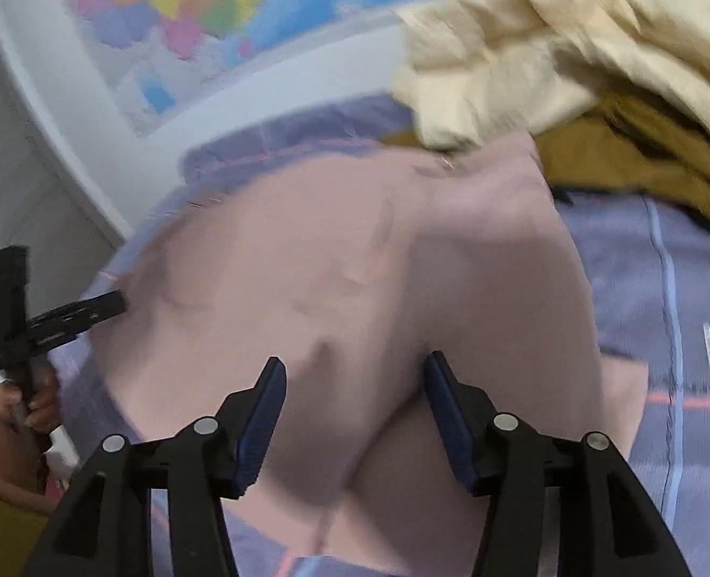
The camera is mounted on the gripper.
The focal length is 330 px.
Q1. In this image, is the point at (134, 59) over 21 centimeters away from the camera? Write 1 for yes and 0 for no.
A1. 1

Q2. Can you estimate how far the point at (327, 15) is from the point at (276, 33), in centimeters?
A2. 9.3

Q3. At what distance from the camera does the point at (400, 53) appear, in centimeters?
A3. 34.4

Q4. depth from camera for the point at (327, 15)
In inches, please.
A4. 12.9

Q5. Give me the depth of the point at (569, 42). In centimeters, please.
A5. 13.1

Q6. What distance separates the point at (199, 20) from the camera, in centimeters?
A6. 37.3

